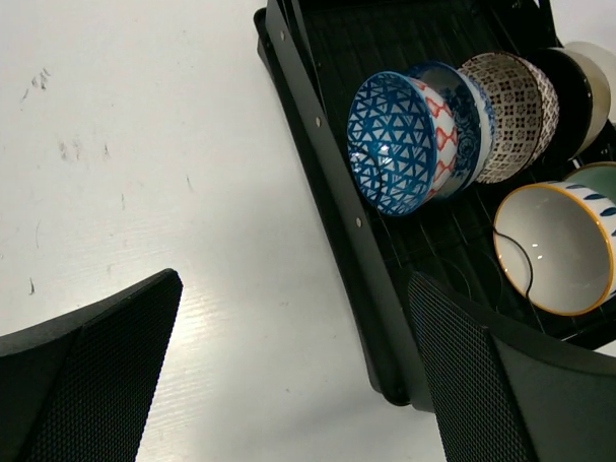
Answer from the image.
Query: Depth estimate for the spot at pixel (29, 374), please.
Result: 2.8 inches
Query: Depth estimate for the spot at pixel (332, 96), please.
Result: 16.5 inches
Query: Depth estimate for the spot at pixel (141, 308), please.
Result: 4.6 inches
